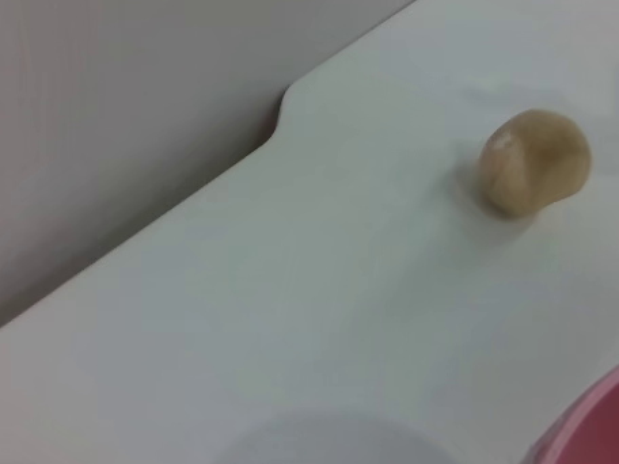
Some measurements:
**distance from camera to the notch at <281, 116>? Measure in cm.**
About 50 centimetres.

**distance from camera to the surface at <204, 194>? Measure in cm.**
About 45 centimetres.

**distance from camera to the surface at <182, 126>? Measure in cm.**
About 45 centimetres.

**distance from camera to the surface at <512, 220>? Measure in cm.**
About 49 centimetres.

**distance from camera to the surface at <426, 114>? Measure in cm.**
About 53 centimetres.

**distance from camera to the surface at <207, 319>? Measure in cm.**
About 40 centimetres.

